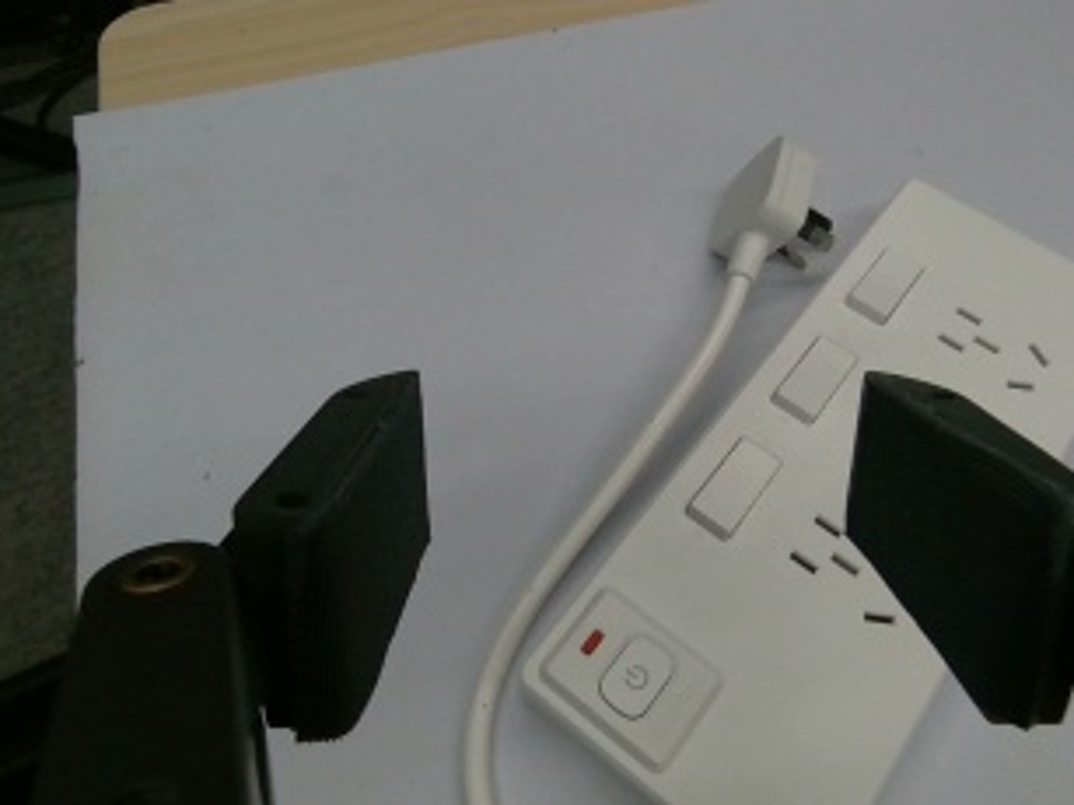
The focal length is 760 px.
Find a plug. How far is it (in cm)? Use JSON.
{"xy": [767, 218], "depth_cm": 24.6}
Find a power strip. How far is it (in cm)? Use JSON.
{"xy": [736, 666], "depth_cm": 19.0}
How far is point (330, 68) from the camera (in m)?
0.333
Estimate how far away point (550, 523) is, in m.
0.231
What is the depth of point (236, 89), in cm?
33.1
